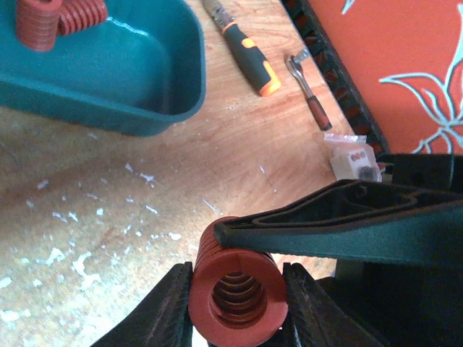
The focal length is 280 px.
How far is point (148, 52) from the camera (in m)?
0.329
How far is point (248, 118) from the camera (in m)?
0.405
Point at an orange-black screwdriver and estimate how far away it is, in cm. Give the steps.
Pixel: (251, 61)
Edge pixels: (231, 51), (249, 39)
Size in the image = √((249 − 231)² + (51 − 39)²) = 22 px
True size ≈ 3.2 cm
Distance from the camera = focal length × true size / size in the image = 280 × 3.2 / 22 = 40.7 cm
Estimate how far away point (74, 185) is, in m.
0.243
